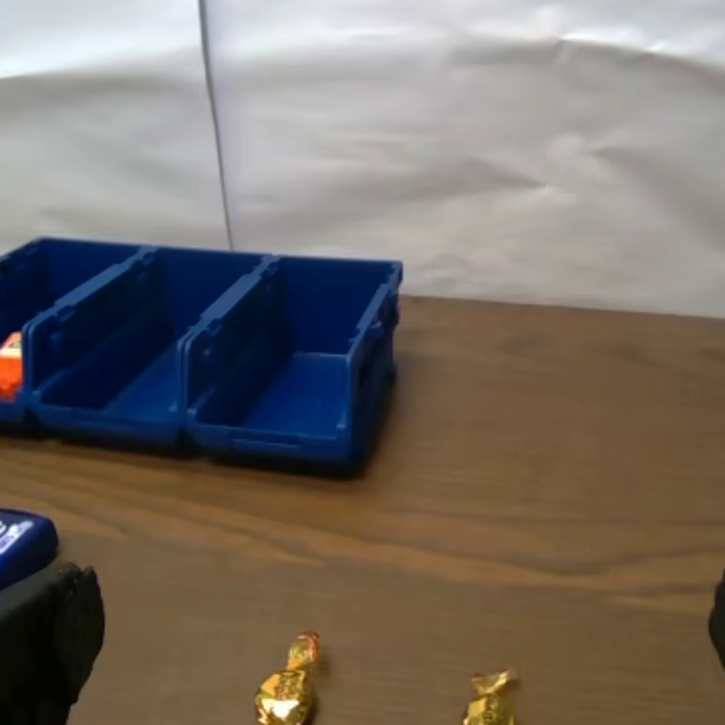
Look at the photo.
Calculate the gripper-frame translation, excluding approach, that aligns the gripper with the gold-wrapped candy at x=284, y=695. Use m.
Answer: left by 0.053 metres, down by 0.164 metres
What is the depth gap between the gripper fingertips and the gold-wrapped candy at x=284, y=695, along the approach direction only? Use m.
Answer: 0.094 metres
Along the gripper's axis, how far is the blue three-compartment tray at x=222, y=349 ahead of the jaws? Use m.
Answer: 0.276 metres
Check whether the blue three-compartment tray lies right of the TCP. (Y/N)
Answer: N
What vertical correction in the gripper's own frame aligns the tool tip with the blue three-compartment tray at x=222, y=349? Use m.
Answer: down by 0.102 metres
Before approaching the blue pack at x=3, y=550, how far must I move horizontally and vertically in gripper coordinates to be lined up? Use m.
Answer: left by 0.190 metres, down by 0.141 metres
